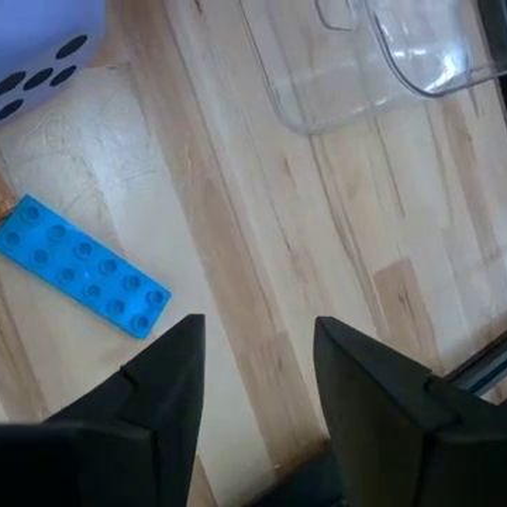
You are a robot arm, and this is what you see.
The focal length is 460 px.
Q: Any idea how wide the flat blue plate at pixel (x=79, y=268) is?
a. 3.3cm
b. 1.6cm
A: a. 3.3cm
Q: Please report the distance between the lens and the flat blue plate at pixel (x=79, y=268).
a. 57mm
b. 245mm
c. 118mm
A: b. 245mm
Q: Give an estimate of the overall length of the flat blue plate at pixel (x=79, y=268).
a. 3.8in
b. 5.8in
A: a. 3.8in
